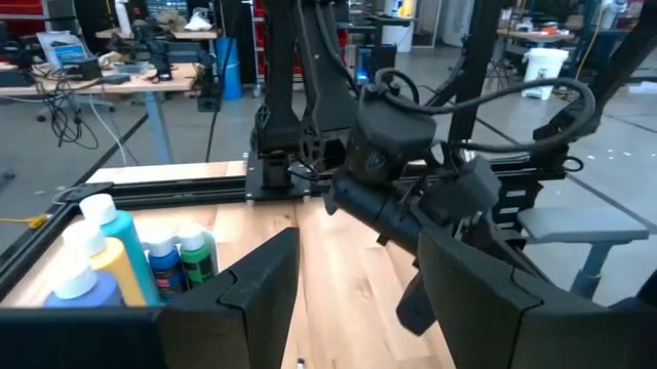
Operator: If the gripper's shell got scuffed by the white-capped blue bottle seen at (115,220), which side, right or left in the camera's view, would the scuff most likely be on?
Robot: left
Operator: Sliding the white-capped blue bottle seen at (115,220) straight sideways out of the frame, which way is the longer trip, left or right?
Robot: right
